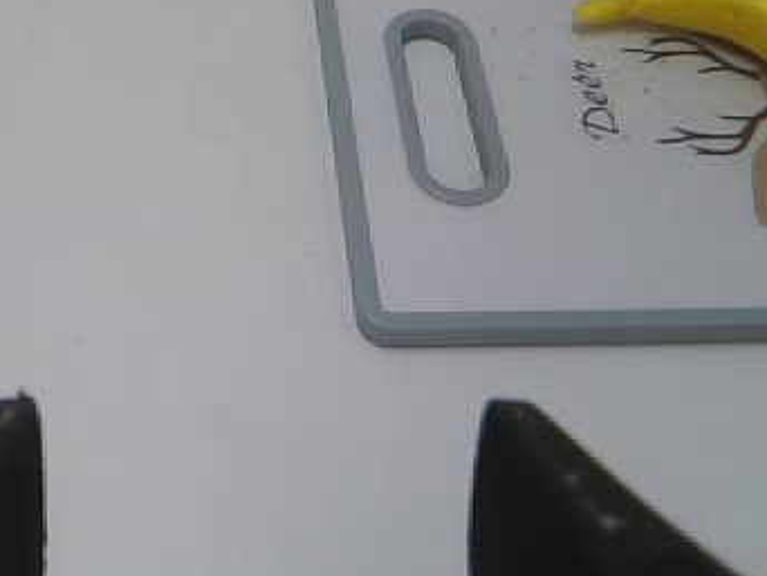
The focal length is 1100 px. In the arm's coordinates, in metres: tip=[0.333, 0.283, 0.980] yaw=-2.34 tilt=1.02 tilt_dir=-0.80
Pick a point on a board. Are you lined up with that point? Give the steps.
Board: pixel (593, 326)
Spot straight below the gripper: below the image
Offset right in the image: about 0.138 m
Offset up in the image: about 0.158 m
Image right, in the arm's axes = (cos(yaw), sin(yaw)) = (cos(-2.34), sin(-2.34)) = (-0.696, -0.718)
Image up, in the arm's axes = (-sin(yaw), cos(yaw)) = (0.718, -0.696)
Move = offset right * image right + offset up * image up = 0.138 * (-0.696, -0.718) + 0.158 * (0.718, -0.696) = (0.017, -0.209) m
Goal = tip + move = (0.333, 0.283) + (0.017, -0.209) = (0.350, 0.074) m
Length of the move = sqrt(0.017^2 + (-0.209)^2) = 0.210 m
Lined up (within 0.02 m)? 0.210 >= 0.02, so no
